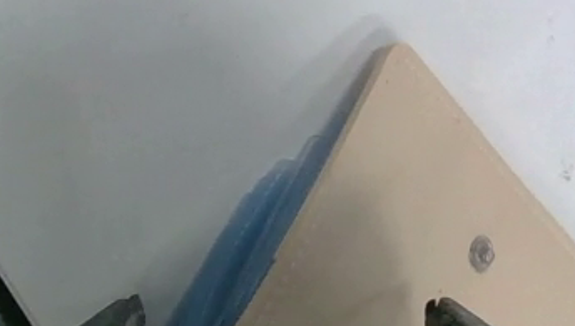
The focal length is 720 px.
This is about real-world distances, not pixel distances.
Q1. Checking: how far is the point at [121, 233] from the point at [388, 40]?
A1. 7.5 cm

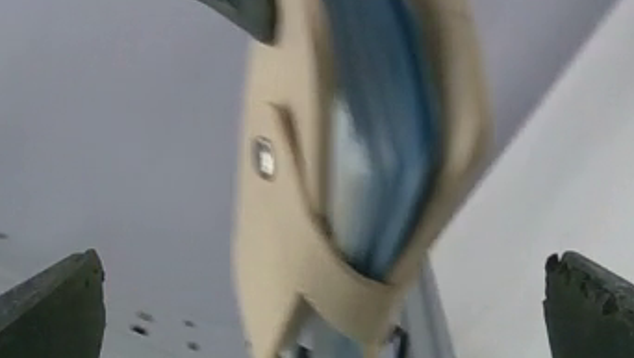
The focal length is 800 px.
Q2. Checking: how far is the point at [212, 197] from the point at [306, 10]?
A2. 59.6 cm

